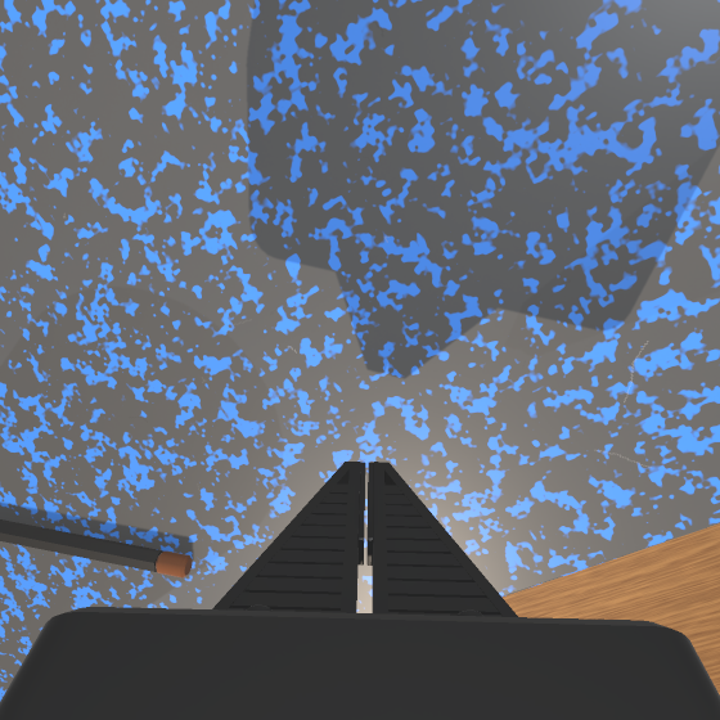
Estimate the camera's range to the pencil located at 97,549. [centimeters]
18.5
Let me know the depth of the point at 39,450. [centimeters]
18.5
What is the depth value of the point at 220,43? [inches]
5.3
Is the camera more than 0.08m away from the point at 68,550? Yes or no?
Yes
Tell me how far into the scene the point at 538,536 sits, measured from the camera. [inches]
6.3
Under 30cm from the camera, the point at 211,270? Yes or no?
Yes
